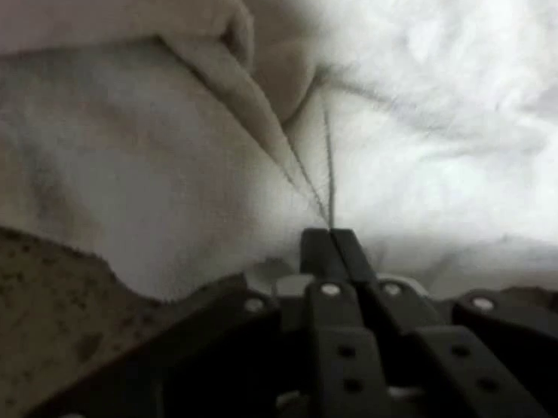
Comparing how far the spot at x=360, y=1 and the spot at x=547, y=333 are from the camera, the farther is the spot at x=360, y=1.
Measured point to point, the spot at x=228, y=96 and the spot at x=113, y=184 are 49 millimetres apart.
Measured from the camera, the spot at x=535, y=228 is 260 millimetres away.
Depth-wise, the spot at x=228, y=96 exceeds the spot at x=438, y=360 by 90 millimetres.
